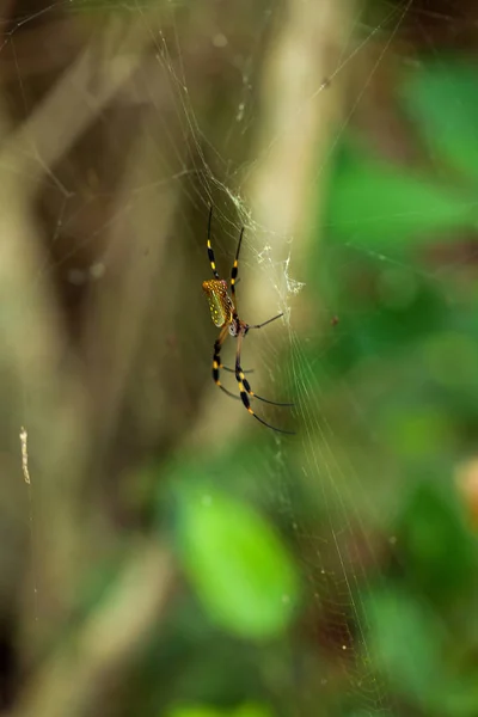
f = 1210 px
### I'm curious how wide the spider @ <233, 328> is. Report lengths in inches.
Somewhere near 1.4 inches.

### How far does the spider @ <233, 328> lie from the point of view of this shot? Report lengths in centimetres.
Somewhere near 59.6 centimetres.

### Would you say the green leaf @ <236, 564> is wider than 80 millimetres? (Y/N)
N

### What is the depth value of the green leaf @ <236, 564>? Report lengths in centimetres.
Looks like 57.1 centimetres.

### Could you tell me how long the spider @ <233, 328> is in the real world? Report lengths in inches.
Probably 4.1 inches.

